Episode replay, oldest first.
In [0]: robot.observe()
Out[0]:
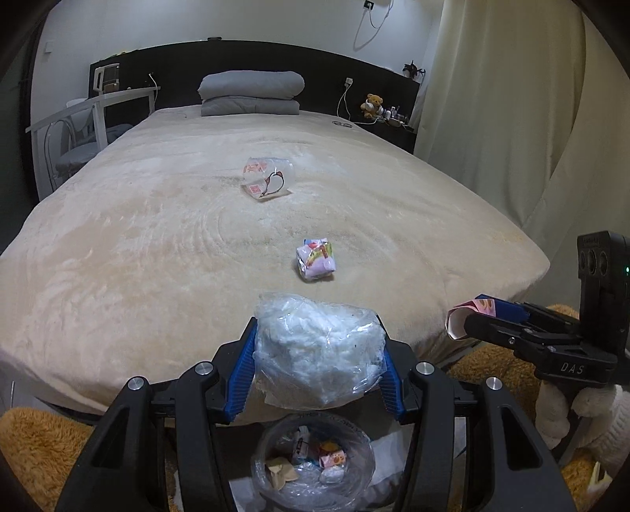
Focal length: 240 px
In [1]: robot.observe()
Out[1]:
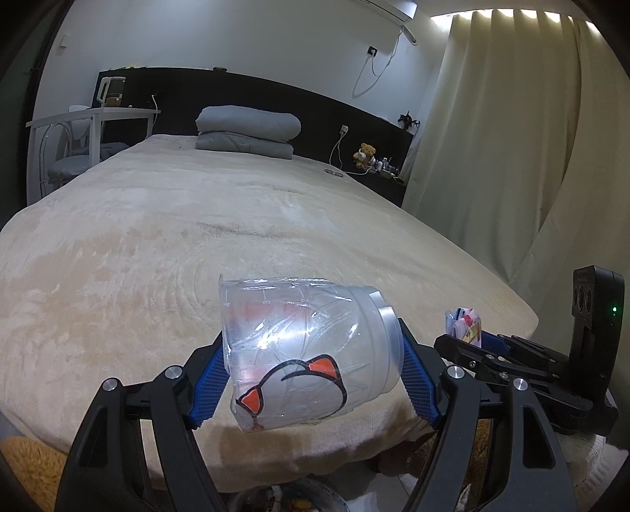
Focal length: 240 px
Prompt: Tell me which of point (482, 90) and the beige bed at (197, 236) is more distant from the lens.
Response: point (482, 90)

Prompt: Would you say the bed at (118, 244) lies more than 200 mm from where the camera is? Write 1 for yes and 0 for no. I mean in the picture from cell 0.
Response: 1

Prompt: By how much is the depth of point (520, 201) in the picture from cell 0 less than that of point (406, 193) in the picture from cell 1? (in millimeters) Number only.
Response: 1097

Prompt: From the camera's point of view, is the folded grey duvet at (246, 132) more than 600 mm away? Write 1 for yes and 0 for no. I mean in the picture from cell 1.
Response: 1

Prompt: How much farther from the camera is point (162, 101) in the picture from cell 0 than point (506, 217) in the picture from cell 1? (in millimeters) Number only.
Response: 205

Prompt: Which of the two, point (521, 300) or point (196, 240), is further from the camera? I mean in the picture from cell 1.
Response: point (521, 300)

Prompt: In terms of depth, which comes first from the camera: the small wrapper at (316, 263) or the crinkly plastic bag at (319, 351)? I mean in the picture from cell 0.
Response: crinkly plastic bag

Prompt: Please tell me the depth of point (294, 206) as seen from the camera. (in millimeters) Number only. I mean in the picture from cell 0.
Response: 390

